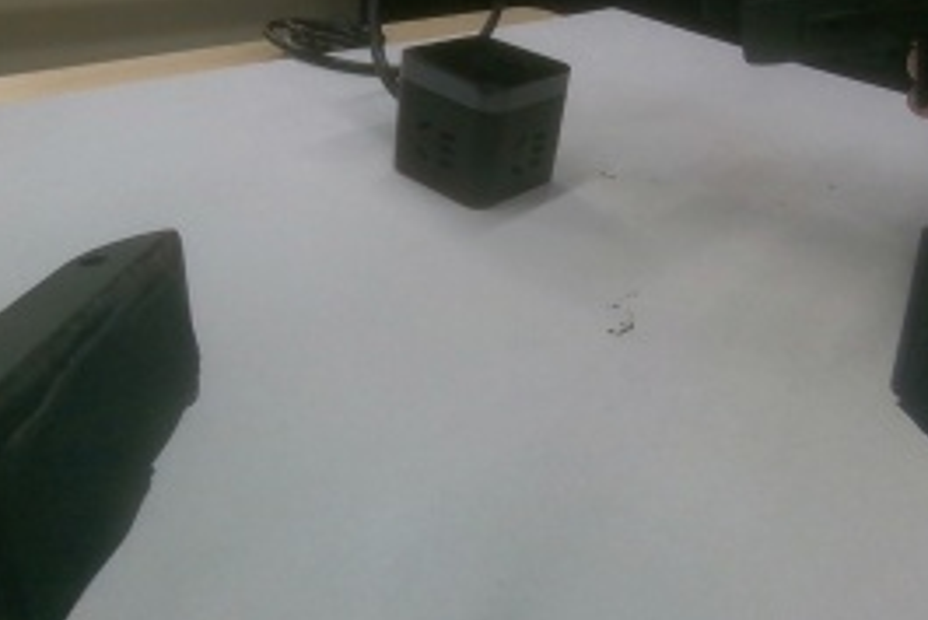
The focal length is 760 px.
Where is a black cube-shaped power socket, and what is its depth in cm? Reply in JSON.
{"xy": [481, 96], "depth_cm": 31.0}
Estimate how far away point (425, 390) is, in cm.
22.7
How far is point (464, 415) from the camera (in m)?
0.220
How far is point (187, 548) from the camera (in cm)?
17.2
